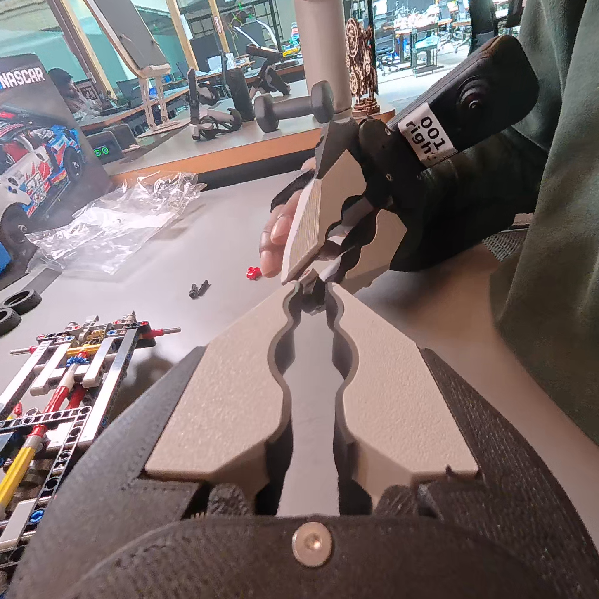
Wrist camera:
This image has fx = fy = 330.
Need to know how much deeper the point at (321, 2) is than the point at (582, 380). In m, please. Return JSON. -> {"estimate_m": 0.448}
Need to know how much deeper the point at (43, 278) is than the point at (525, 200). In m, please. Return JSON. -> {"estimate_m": 0.199}
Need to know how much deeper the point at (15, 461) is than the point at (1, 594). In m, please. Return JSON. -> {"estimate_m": 0.046}
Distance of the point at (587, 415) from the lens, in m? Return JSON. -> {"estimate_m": 0.168}
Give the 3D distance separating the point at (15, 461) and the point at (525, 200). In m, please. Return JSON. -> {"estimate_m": 0.449}
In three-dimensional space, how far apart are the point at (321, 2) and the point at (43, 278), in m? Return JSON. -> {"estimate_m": 0.661}
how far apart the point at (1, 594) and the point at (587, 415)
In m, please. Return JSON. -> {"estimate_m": 0.286}
